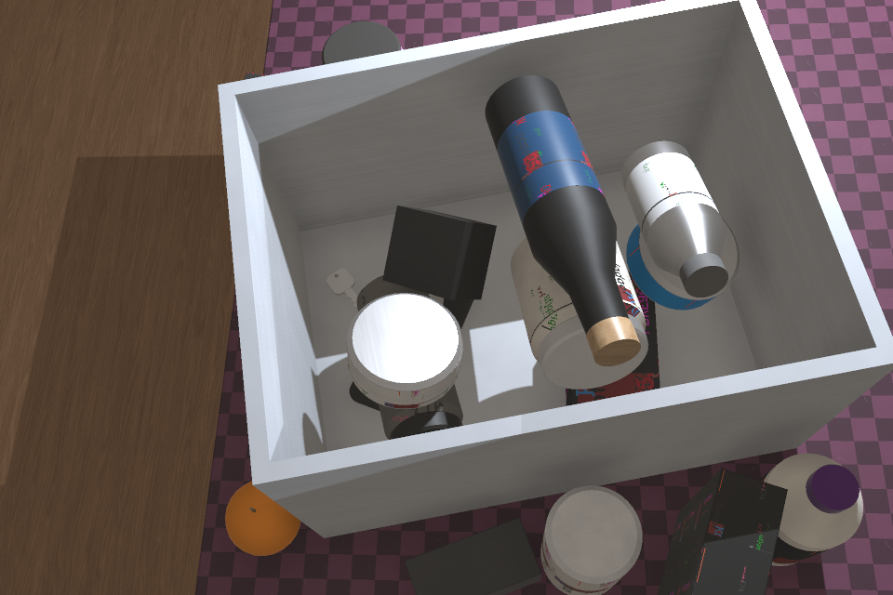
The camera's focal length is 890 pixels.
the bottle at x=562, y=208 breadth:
58 mm
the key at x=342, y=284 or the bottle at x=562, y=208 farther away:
the key
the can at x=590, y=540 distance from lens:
605 mm
